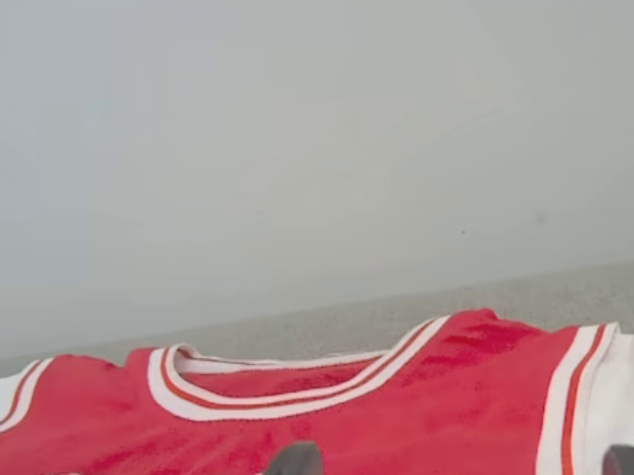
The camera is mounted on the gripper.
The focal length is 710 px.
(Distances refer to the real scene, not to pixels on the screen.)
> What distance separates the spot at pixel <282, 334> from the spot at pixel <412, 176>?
My estimate is 20.1 centimetres.
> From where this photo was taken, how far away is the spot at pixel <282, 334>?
The spot at pixel <282, 334> sits about 39.7 centimetres away.
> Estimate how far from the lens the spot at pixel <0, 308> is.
It's about 67.1 centimetres away.
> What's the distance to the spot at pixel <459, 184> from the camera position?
That's 54.1 centimetres.
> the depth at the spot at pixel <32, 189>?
About 61.6 centimetres.
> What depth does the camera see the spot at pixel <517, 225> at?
I'd estimate 54.5 centimetres.
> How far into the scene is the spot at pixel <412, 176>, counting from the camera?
It's roughly 54.7 centimetres from the lens.
